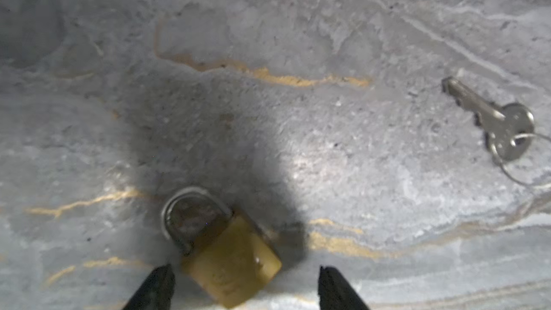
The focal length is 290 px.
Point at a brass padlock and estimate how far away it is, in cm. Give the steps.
Position in the image: (232, 260)
Edge pixels: (168, 200), (262, 287)
Apparent span = √((262 − 168)² + (287 − 200)²) = 128 px
Real span ≈ 4.1 cm
Depth = focal length × real span ÷ apparent span = 290 × 4.1 ÷ 128 = 9.3 cm
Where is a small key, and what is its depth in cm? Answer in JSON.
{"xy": [504, 122], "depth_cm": 10.2}
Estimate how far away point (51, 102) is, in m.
0.083
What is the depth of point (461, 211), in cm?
11.2
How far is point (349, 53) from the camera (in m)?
0.091
